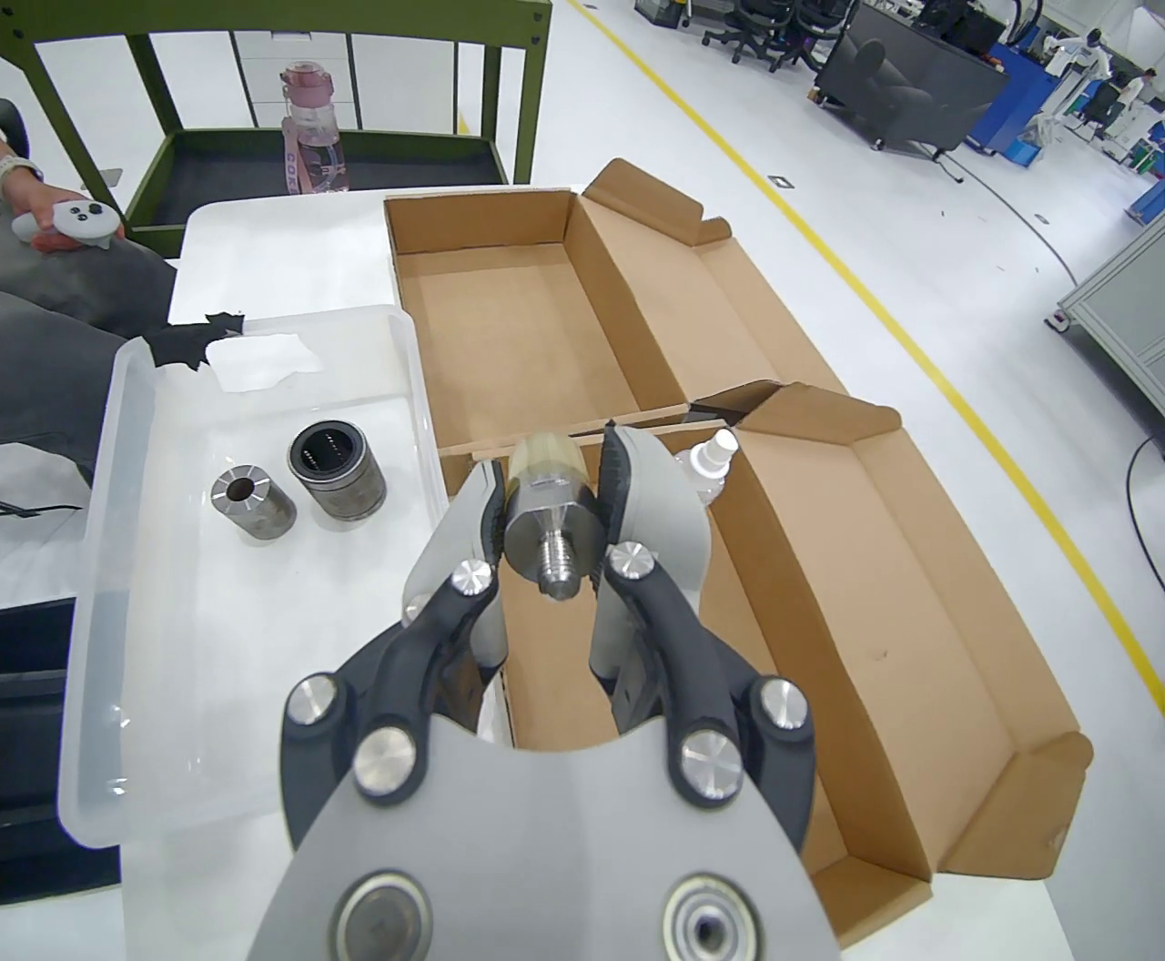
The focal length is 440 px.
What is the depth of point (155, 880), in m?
0.222
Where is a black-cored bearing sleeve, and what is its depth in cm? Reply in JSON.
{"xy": [337, 471], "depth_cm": 29.0}
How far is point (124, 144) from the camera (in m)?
1.467
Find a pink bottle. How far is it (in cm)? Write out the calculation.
Pixel: (314, 129)
Endpoints: (282, 130), (337, 124)
Apparent size = sqrt((337 - 282)^2 + (130 - 124)^2) = 55 px
Actual size ≈ 9.4 cm
Distance from the camera = focal length * actual size / apparent size = 440 * 9.4 / 55 = 75.2 cm
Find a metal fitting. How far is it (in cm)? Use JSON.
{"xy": [543, 519], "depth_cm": 10.8}
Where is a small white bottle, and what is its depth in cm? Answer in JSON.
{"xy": [711, 452], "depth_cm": 26.3}
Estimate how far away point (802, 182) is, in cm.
210.7
